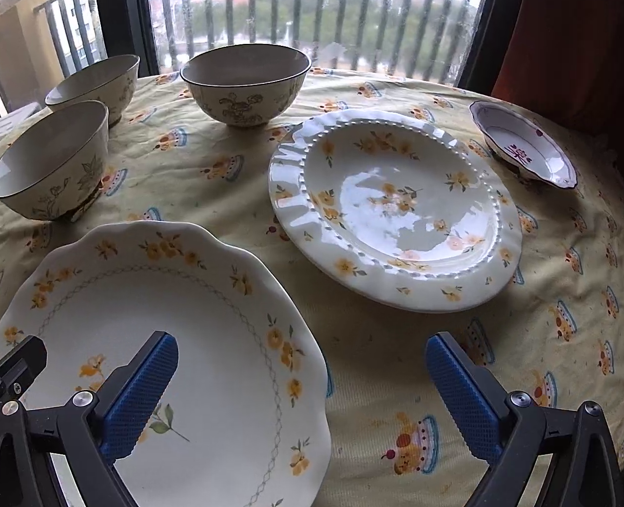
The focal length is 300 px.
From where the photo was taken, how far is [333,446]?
0.467 ft

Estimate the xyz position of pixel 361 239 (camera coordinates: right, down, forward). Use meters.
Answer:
(0.035, -0.010, 0.208)

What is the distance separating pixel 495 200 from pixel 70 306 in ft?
1.098

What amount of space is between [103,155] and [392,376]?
10.51 inches

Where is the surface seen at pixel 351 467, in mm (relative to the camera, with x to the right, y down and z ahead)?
(23, 119, 135)

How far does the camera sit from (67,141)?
0.664 ft

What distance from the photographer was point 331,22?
0.481 meters

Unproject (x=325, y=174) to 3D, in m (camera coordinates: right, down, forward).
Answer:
(0.011, -0.063, 0.237)

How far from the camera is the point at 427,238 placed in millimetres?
221

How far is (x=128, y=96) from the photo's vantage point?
26.8 cm

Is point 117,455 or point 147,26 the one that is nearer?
point 117,455

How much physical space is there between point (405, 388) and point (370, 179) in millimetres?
169

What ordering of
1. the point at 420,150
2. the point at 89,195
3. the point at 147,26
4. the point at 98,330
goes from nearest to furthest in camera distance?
the point at 98,330 → the point at 89,195 → the point at 420,150 → the point at 147,26

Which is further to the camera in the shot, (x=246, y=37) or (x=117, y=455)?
(x=246, y=37)

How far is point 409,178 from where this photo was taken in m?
0.258

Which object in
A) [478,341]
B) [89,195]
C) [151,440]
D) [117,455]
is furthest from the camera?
[89,195]

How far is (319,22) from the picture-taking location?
48.1cm

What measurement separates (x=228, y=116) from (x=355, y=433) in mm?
266

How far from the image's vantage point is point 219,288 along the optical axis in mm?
167

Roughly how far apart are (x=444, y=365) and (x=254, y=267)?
0.349ft

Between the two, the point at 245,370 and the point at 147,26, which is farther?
the point at 147,26

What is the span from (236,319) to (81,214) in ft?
0.611

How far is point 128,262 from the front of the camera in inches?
6.63
